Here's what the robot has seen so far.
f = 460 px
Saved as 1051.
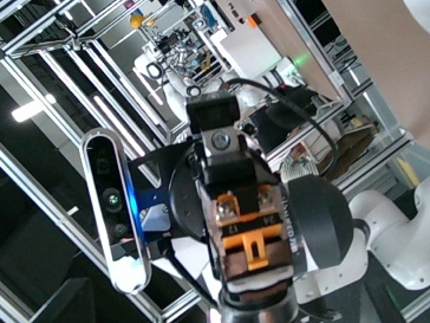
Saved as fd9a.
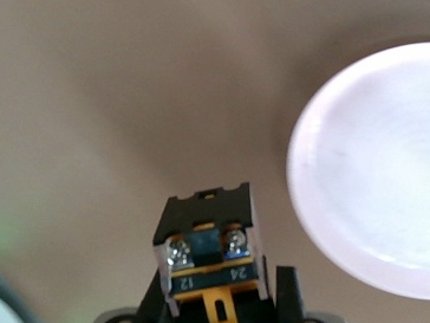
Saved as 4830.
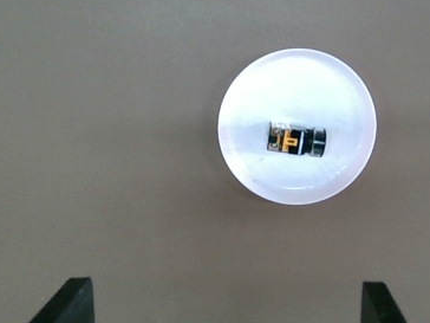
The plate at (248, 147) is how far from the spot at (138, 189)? approx. 5.8 inches
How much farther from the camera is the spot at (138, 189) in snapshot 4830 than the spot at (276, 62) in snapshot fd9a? 10.7 inches
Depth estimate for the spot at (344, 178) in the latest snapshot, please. approx. 21.3 inches
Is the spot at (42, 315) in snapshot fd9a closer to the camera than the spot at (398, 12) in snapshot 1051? yes
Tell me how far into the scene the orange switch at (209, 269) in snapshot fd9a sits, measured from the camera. approx. 5.1 inches
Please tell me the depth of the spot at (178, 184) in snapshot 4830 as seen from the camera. approx. 22.6 inches
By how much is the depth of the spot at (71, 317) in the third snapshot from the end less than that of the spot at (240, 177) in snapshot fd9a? 8.7 inches
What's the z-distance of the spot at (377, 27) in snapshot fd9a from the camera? approx. 10.8 inches
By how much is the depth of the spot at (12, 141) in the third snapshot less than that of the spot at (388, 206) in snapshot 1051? 16.3 inches
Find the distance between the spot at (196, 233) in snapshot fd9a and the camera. approx. 5.1 inches
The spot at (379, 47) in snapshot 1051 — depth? approx. 51.2 inches
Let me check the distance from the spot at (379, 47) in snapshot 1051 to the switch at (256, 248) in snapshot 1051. approx. 47.5 inches
